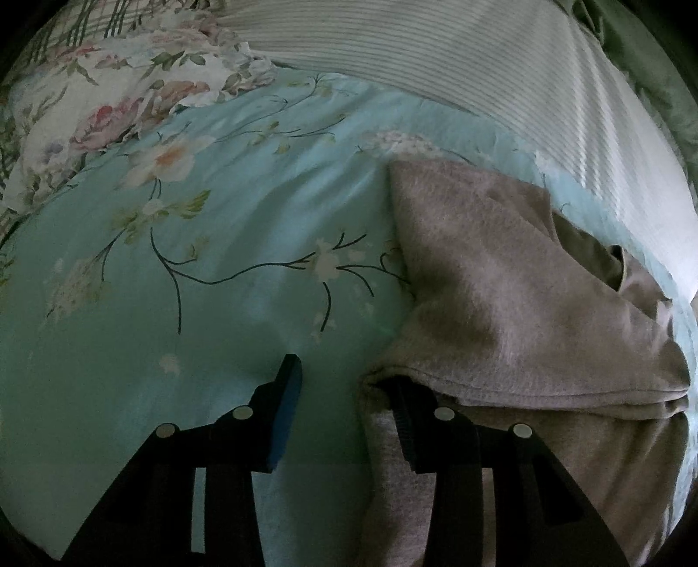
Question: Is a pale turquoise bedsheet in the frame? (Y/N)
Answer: Y

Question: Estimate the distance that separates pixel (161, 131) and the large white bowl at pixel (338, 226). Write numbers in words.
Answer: Not in the image

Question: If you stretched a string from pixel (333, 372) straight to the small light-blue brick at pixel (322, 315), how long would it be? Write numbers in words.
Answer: Not in this picture

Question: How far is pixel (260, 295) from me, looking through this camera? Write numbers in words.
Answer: Six inches

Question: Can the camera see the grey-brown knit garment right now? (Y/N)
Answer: Y

